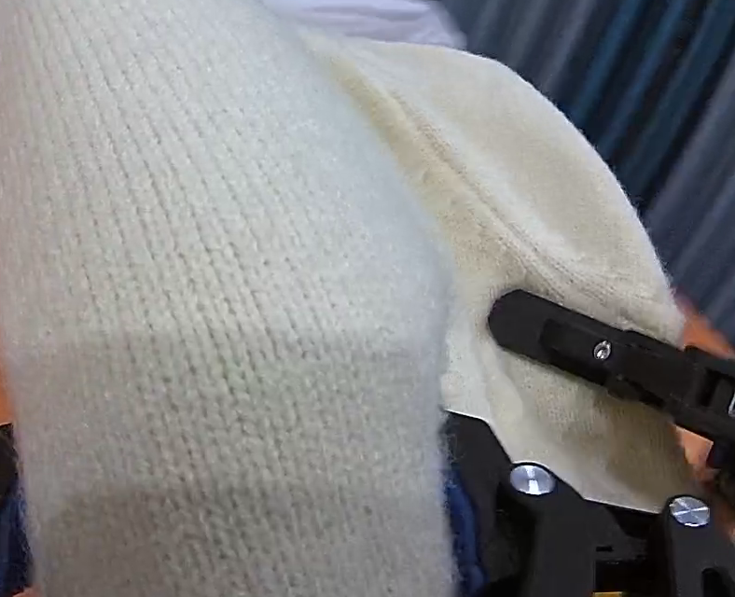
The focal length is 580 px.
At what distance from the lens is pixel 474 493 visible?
9.4cm

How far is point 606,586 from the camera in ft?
0.27

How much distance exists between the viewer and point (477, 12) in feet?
5.96

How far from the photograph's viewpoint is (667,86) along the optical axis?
1421mm

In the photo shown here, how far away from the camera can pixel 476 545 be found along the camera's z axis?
0.09 metres

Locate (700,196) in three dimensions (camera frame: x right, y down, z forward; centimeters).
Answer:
(96.6, -24.7, 144.0)

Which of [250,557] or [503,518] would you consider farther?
[503,518]

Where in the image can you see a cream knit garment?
[201,206]

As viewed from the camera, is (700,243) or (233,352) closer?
(233,352)

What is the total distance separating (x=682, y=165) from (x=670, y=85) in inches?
8.81

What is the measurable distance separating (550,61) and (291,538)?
185.7 cm

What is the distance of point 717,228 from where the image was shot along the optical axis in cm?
142.6

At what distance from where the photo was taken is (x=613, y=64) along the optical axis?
1508 mm

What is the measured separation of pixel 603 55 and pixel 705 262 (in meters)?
0.66

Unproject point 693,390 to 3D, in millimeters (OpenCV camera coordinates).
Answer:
(96, 29, 149)

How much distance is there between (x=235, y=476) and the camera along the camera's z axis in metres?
0.07

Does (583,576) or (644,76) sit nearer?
(583,576)

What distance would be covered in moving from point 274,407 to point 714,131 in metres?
1.70
